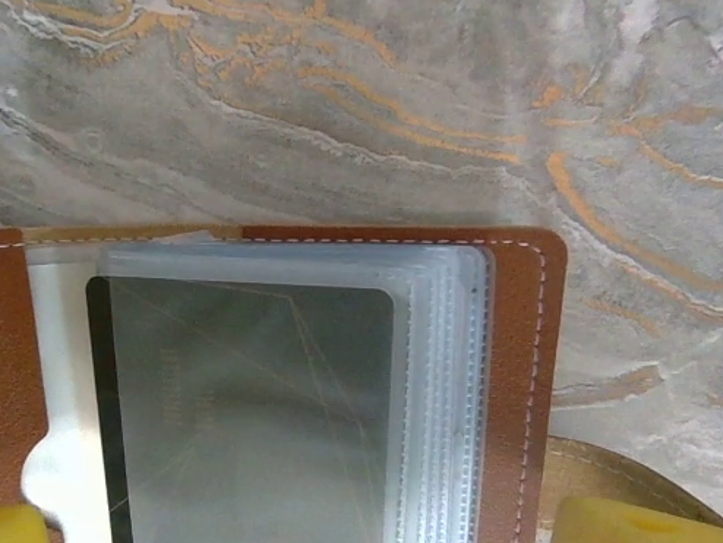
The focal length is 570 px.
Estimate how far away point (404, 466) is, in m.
0.100
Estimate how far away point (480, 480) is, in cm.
10.4
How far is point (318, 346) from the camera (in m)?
0.094
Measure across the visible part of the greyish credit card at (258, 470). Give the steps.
Physical size ≈ 5.3 cm
Edges: (107, 470), (385, 470)
Size in the image = 385 - 107 = 278 px
